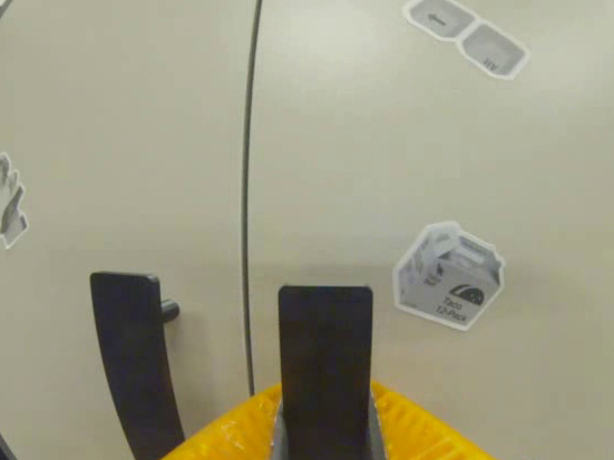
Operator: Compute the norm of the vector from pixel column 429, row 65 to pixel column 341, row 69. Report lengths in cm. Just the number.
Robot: 4.1
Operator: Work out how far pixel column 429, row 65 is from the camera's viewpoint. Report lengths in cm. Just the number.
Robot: 14.2
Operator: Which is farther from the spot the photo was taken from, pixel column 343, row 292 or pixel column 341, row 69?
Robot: pixel column 341, row 69
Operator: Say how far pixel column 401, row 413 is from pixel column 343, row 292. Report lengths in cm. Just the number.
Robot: 5.5
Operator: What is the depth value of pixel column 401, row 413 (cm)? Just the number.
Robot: 10.7
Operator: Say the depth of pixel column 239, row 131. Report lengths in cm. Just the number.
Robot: 15.2
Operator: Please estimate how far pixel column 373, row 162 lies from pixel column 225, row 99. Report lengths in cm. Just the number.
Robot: 7.5
